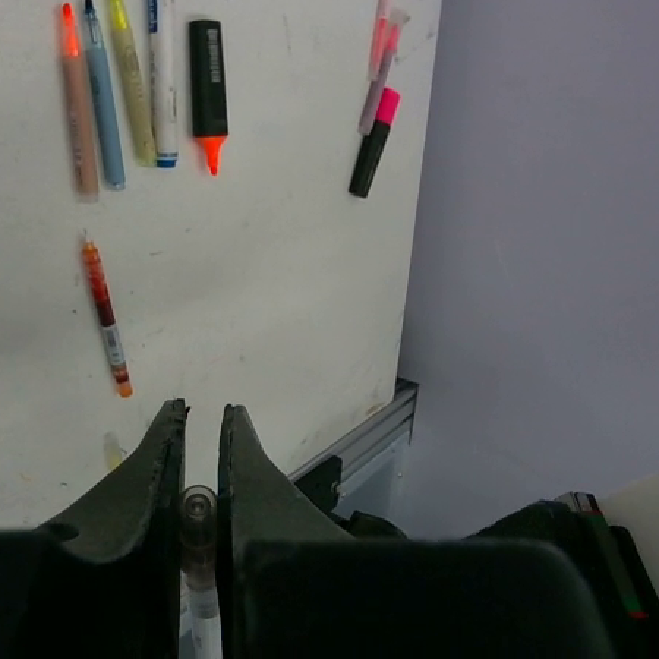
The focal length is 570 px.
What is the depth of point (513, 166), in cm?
64.3
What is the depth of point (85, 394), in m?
0.381
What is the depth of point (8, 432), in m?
0.345
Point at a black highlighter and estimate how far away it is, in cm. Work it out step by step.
Pixel: (207, 88)
Endpoints: (206, 19), (211, 173)
Apparent size = sqrt((211 - 206)^2 + (173 - 19)^2) = 154 px
True size ≈ 9.8 cm
Distance = focal length * true size / apparent size = 570 * 9.8 / 154 = 36.3 cm
